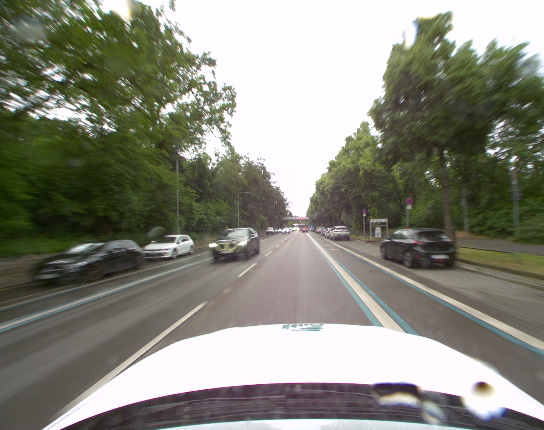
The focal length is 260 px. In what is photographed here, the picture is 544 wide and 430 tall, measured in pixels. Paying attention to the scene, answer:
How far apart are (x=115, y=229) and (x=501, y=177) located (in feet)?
102

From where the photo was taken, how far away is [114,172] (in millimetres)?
16415

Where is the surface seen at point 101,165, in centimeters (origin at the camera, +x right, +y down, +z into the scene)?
(-962, -275, 1607)

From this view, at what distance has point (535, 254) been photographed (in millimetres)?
8315

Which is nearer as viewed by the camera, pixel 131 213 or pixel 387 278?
pixel 387 278

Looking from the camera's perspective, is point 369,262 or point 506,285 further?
point 369,262

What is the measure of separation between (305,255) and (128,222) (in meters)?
13.8

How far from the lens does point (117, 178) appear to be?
17.0 m

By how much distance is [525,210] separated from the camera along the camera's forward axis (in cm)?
1549

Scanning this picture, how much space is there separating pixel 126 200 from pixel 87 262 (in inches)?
355

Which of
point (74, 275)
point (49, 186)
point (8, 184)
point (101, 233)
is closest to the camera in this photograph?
point (74, 275)

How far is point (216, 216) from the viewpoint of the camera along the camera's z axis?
1394 inches

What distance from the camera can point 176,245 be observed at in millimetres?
16846

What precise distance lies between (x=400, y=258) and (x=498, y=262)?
308cm

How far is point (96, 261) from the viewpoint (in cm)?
991

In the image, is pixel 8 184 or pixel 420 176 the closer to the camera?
pixel 8 184

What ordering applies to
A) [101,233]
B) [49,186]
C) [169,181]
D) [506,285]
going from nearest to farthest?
1. [506,285]
2. [49,186]
3. [101,233]
4. [169,181]

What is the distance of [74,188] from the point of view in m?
17.7

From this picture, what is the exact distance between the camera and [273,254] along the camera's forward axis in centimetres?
1473

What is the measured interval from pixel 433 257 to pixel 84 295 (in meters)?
10.4

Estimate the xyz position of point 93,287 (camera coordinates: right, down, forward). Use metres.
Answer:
(-5.49, 2.24, 8.62)

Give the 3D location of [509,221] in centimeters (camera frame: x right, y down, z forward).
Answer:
(1725, 43, 1687)

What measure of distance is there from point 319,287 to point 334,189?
93.6ft
